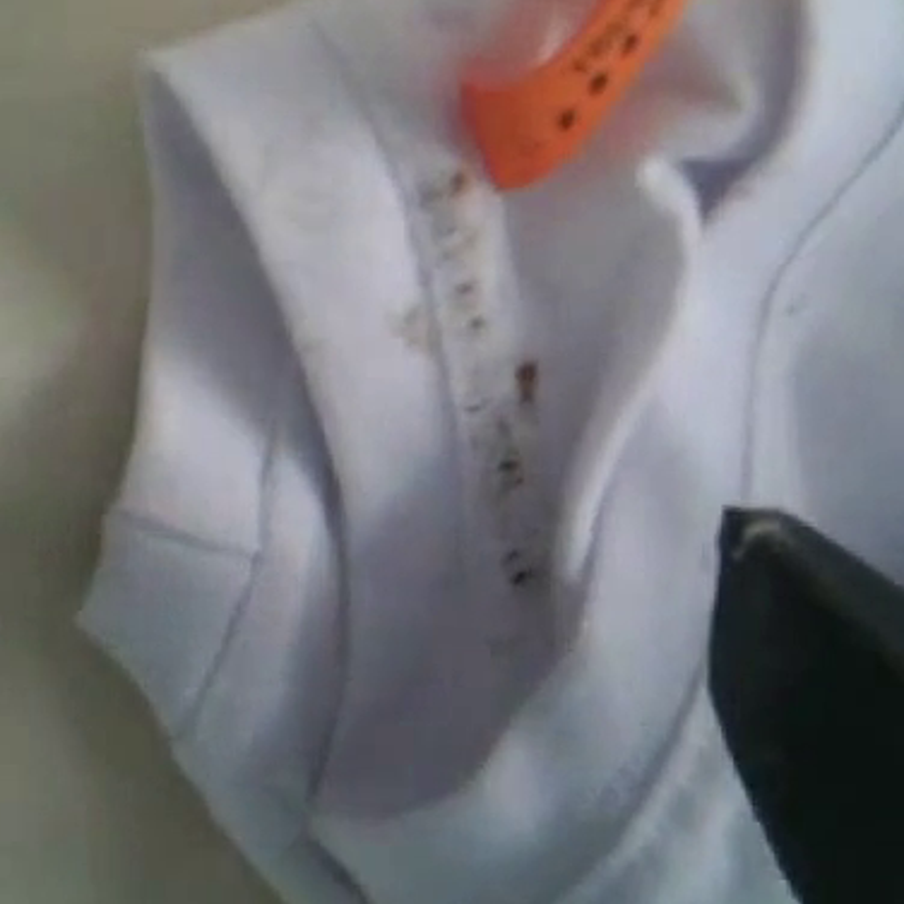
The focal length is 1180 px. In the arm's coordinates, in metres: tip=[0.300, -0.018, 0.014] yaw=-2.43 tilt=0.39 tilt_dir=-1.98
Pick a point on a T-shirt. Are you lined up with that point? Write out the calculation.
T-shirt: pixel (361, 561)
Going straight down, the gripper lands at: (300, 546)
Error right in the image ≈ 0.007 m
Error up in the image ≈ -0.002 m
Image right, in the arm's axes = (cos(yaw), sin(yaw)) = (cos(-2.43), sin(-2.43)) = (-0.757, -0.653)
Image up, in the arm's axes = (-sin(yaw), cos(yaw)) = (0.653, -0.757)
Move = error right × image right + error up × image up = 0.007 × (-0.757, -0.653) + (-0.002) × (0.653, -0.757) = (-0.007, -0.003) m
Target = tip + move = (0.300, -0.018) + (-0.007, -0.003) = (0.293, -0.021) m
Distance to move = √((-0.007)² + (-0.003)²) = 0.008 m
Lined up (within 0.02 m)? 0.008 < 0.02, so yes
